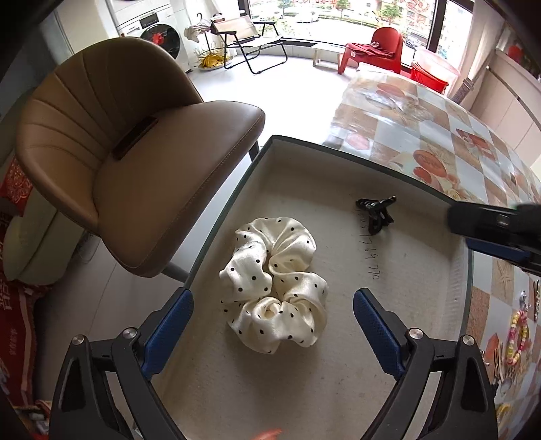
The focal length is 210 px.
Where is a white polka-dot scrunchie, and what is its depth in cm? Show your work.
Position in the image: (276, 283)
Endpoints: (227, 287), (327, 283)
Span in pixels = sqrt((327 - 227)^2 + (287 - 283)^2) = 100 px
Real span ≈ 6.5 cm
Depth = focal length * real span / span in pixels = 210 * 6.5 / 100 = 13.7 cm
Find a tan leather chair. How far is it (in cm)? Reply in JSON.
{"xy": [135, 169], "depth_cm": 40.6}
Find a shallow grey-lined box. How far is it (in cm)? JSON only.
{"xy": [423, 305], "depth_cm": 13.7}
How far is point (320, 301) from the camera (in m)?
0.13
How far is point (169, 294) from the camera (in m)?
0.73
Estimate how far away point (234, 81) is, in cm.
136.9
